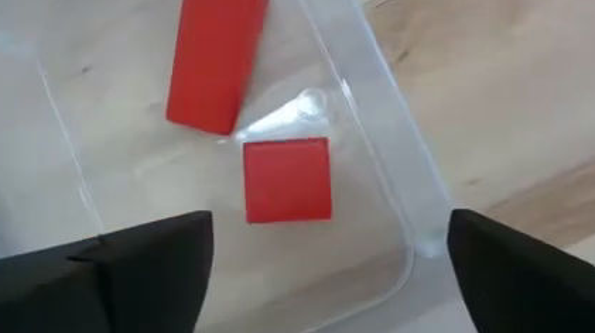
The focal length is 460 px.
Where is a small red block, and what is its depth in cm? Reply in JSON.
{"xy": [287, 164], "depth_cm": 17.3}
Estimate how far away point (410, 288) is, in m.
0.194
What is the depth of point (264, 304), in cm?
19.7
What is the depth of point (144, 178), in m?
0.203
